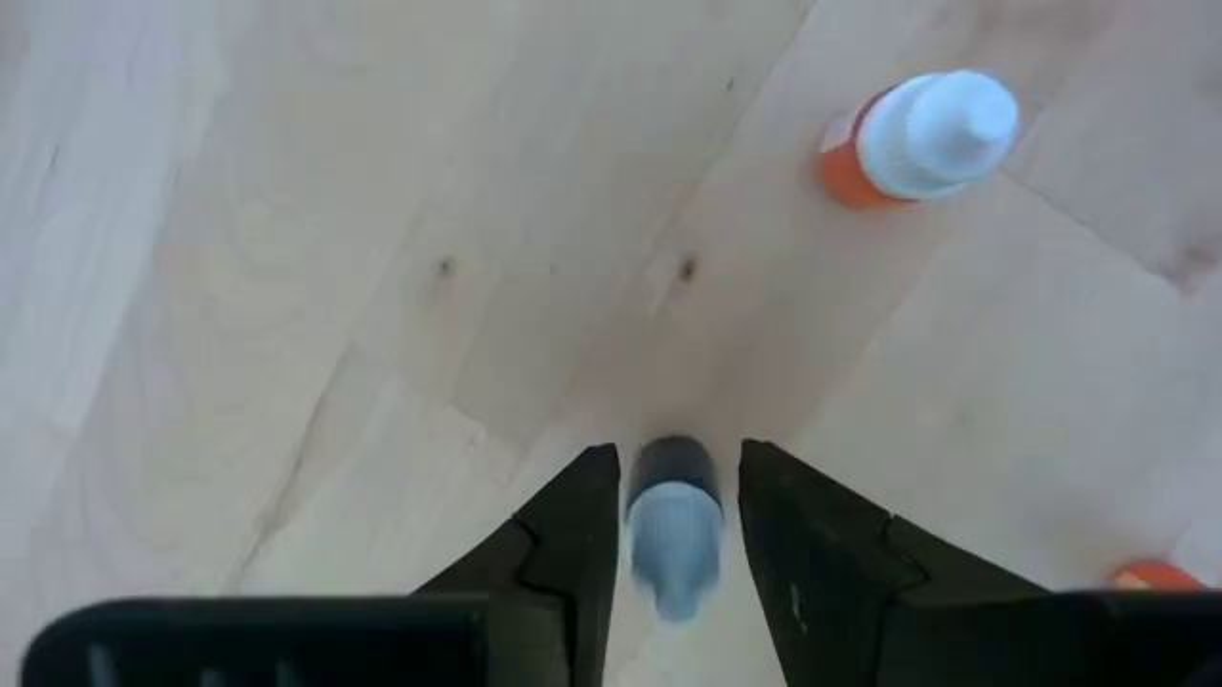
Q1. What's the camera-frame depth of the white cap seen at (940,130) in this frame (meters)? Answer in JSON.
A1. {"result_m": 0.079}

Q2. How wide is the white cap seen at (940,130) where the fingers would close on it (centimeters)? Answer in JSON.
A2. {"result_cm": 1.6}

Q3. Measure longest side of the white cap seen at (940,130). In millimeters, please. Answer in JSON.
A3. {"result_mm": 23}

